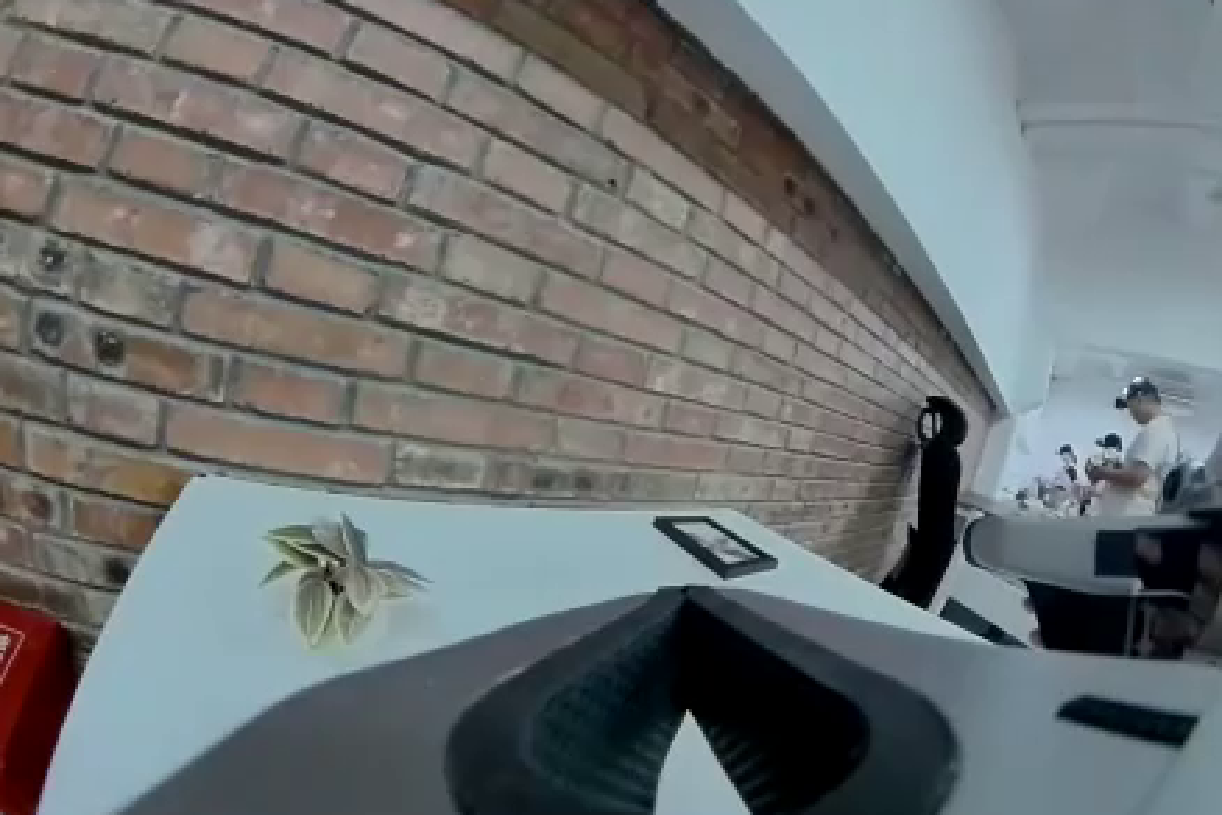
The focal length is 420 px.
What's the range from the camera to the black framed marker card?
52.6 centimetres.
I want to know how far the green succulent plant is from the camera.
17.9 centimetres.
